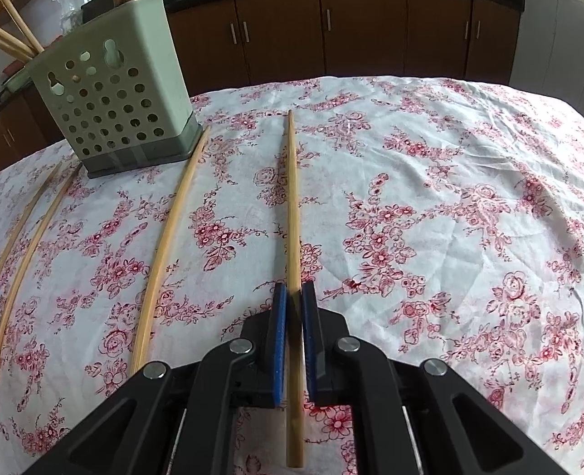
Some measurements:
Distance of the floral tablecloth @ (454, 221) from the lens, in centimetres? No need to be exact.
~15 centimetres
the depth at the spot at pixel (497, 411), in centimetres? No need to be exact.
~5 centimetres
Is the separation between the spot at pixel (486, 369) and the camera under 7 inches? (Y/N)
Y
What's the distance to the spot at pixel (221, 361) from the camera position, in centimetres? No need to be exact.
~7 centimetres
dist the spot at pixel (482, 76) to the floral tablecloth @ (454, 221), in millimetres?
~1654 millimetres
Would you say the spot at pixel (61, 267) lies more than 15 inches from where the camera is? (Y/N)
N
